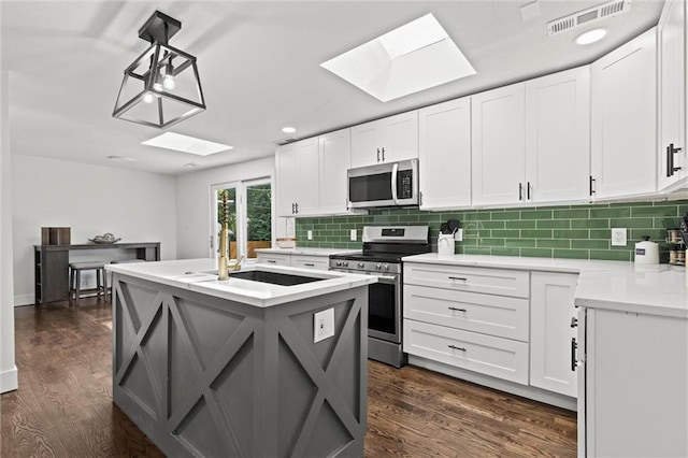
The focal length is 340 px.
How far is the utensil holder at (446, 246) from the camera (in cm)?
324.4
